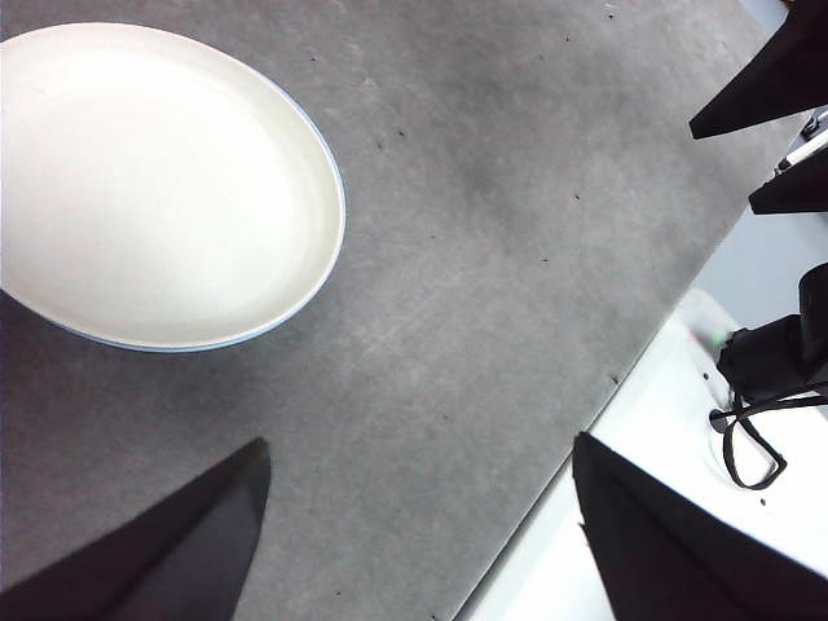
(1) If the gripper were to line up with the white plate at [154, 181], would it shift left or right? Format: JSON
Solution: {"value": "left"}
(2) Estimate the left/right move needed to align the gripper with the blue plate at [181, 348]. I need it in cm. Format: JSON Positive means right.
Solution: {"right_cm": -12.0}
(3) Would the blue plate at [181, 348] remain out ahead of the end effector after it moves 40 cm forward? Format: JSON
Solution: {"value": false}
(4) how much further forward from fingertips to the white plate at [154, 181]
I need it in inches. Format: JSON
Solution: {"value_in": 9.6}
